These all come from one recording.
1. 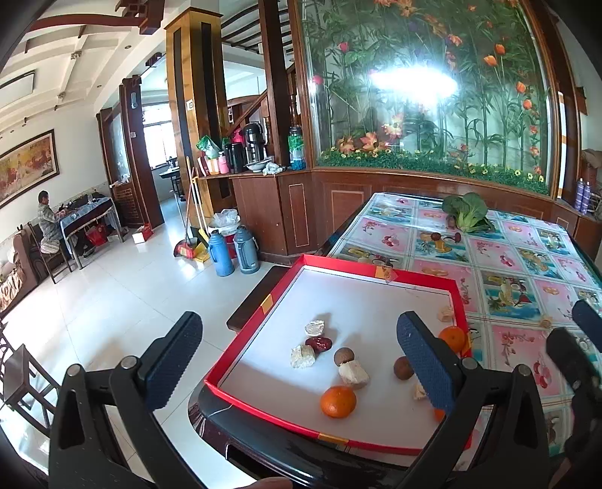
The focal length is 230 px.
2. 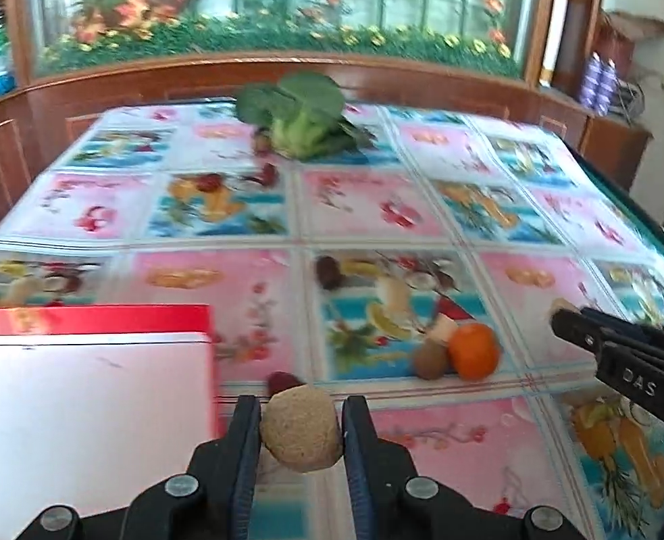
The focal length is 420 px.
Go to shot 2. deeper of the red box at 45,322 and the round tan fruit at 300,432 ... The red box.
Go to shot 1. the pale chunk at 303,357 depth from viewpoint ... 22 cm.
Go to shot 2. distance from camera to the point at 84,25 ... 100 cm.
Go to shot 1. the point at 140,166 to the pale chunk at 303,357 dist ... 363 cm.
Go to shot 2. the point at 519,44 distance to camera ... 127 cm.
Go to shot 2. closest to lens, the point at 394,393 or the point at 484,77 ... The point at 394,393.
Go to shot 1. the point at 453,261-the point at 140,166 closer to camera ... The point at 453,261.
